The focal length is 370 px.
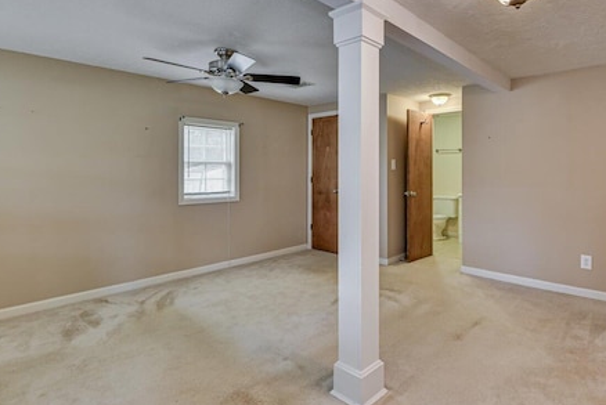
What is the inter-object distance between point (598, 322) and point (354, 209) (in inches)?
96.5

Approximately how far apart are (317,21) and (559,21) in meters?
1.62

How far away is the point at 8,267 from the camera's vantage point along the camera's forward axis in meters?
3.53

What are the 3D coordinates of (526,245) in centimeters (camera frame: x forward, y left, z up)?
(375, -238, -45)

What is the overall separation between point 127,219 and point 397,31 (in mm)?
3306

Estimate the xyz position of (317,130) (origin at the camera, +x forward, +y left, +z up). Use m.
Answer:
(5.64, -0.25, 1.11)

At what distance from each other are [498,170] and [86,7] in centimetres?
392

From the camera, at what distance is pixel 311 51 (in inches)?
123

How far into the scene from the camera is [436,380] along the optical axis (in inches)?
86.4

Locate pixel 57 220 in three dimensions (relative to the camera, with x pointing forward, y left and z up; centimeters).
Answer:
(372, 221, -14)

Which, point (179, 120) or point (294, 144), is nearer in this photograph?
point (179, 120)

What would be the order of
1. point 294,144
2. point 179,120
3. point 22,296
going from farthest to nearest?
1. point 294,144
2. point 179,120
3. point 22,296

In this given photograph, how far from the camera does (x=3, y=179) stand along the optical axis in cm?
345

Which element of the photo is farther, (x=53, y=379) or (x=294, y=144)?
(x=294, y=144)

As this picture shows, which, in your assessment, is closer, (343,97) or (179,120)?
(343,97)

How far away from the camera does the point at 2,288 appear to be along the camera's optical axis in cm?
352

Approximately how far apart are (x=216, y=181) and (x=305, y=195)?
1.50 meters

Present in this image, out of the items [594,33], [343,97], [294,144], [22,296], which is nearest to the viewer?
[343,97]

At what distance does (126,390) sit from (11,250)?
2022mm

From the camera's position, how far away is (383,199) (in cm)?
470

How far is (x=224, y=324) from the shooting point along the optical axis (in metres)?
3.17

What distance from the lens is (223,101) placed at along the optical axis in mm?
4748

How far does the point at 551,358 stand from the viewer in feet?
7.70
